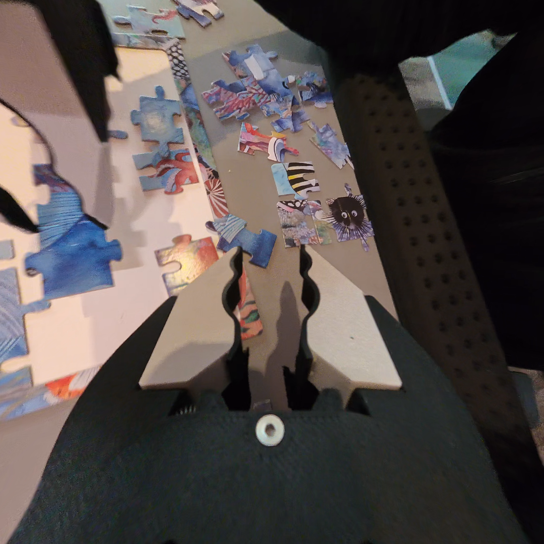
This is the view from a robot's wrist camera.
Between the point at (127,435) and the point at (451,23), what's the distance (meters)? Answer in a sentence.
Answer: The actual distance between the point at (127,435) and the point at (451,23) is close to 0.40 m.
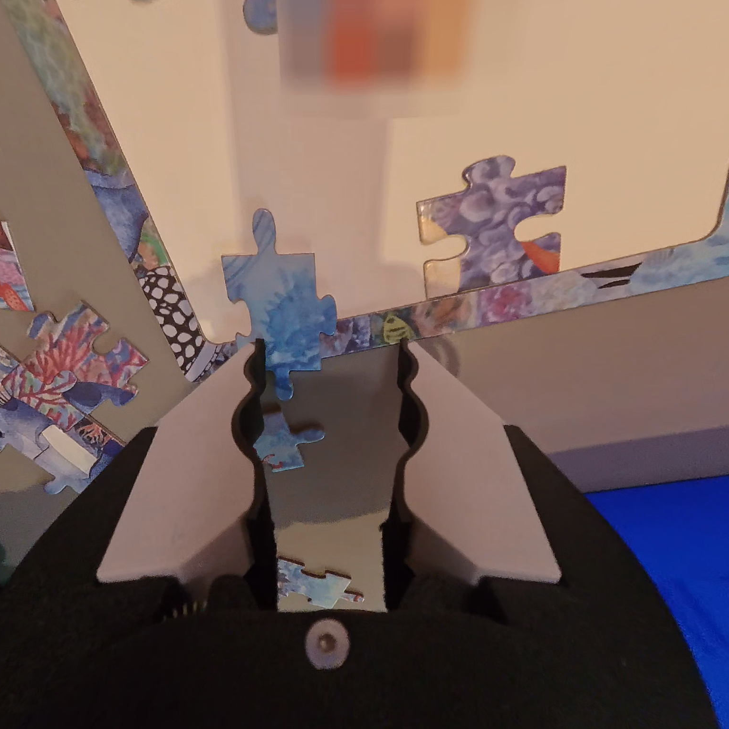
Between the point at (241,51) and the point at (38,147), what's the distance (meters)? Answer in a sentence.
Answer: The actual distance between the point at (241,51) and the point at (38,147) is close to 0.07 m.
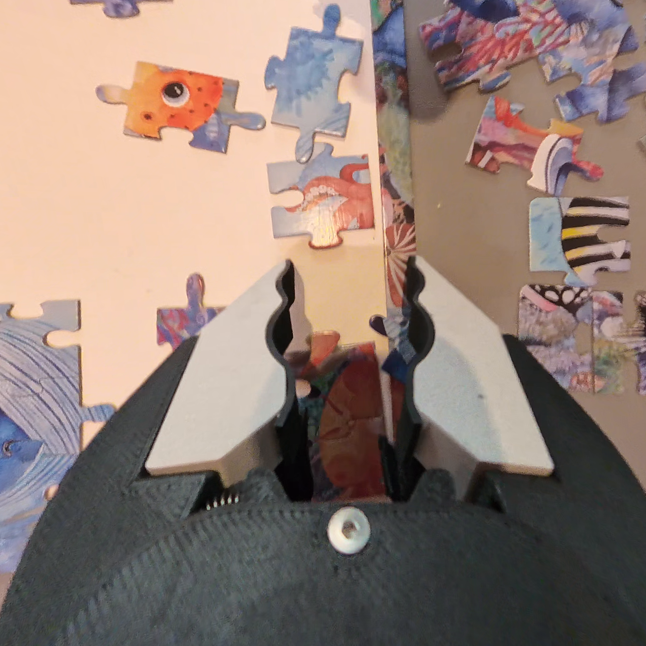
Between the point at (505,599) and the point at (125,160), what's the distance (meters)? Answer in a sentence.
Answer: The actual distance between the point at (505,599) and the point at (125,160) is close to 0.20 m.
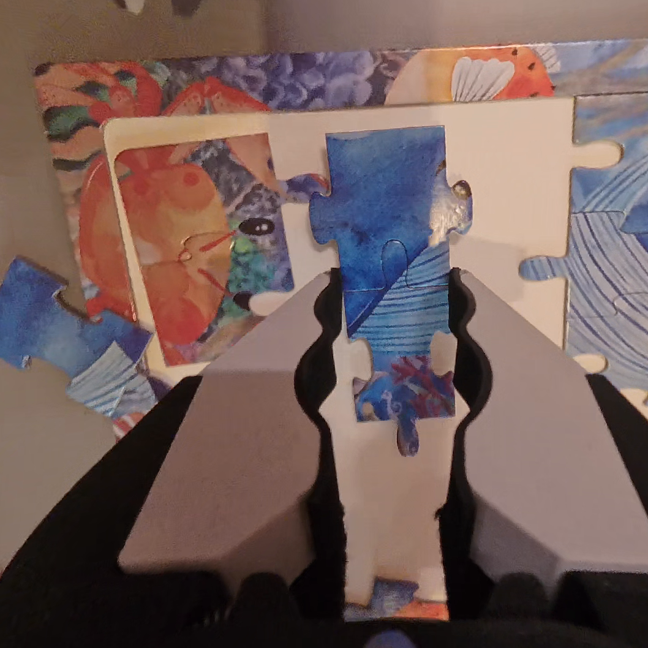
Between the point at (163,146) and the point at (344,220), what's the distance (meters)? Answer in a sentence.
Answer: The actual distance between the point at (163,146) and the point at (344,220) is close to 0.06 m.
